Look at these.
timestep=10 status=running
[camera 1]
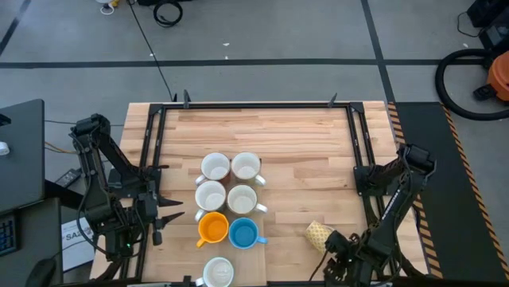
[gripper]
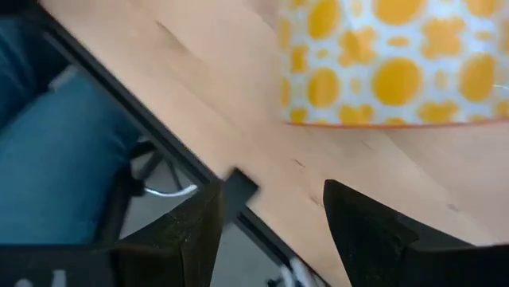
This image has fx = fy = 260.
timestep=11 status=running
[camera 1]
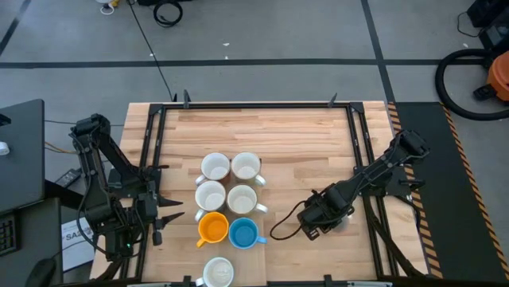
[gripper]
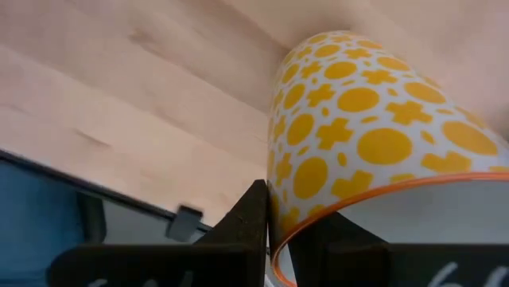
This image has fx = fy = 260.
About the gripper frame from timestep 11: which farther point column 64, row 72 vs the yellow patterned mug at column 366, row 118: point column 64, row 72
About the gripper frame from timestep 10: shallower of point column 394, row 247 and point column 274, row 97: point column 394, row 247
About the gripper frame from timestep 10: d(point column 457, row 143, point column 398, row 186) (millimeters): 40
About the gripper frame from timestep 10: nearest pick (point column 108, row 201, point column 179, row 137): point column 179, row 137
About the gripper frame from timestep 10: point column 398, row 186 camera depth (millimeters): 161
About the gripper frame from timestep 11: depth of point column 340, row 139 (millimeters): 72
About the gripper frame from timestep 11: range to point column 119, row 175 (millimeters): 233
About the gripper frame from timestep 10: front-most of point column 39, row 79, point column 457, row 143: point column 457, row 143
